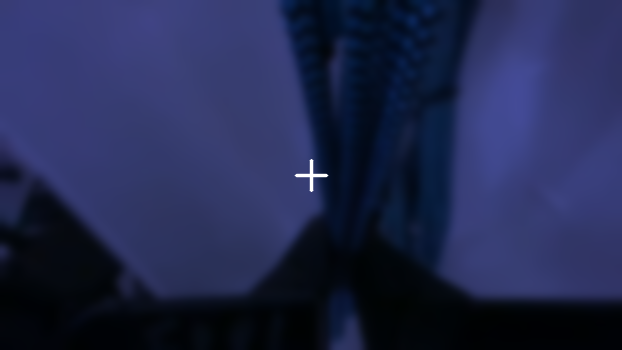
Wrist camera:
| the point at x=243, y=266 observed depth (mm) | 181 |
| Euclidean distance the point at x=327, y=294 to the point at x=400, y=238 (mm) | 93 |
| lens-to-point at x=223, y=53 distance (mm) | 128 |
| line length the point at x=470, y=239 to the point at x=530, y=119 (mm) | 60 |
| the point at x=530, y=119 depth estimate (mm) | 114 |
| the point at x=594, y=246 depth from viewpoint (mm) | 124 |
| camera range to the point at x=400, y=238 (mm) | 146 |
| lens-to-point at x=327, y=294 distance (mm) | 61 |
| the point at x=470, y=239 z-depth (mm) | 146 |
